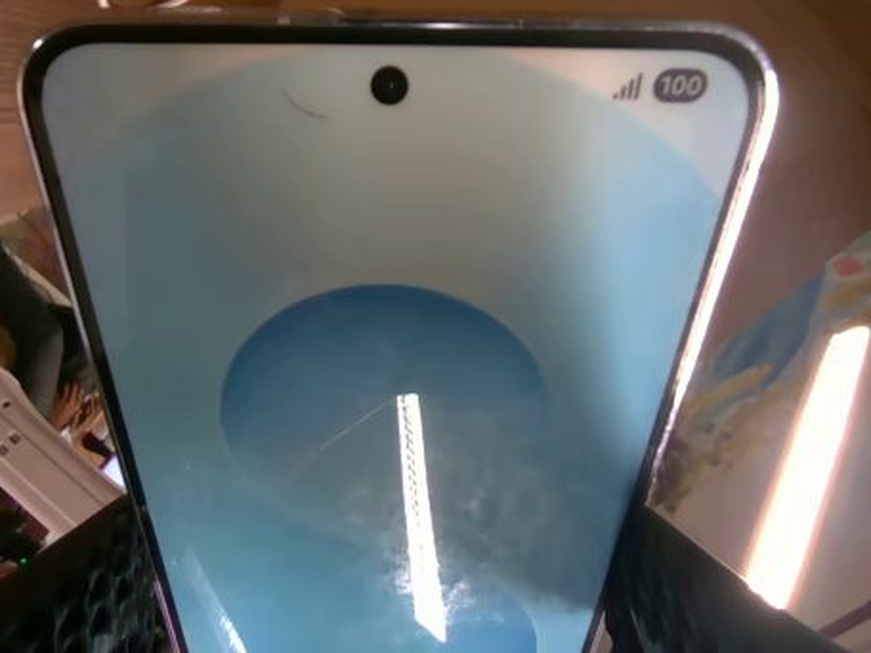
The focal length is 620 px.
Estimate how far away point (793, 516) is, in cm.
240.6
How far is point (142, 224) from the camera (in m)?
0.065
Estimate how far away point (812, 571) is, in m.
2.502
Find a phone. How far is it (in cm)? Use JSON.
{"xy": [402, 214], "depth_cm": 6.4}
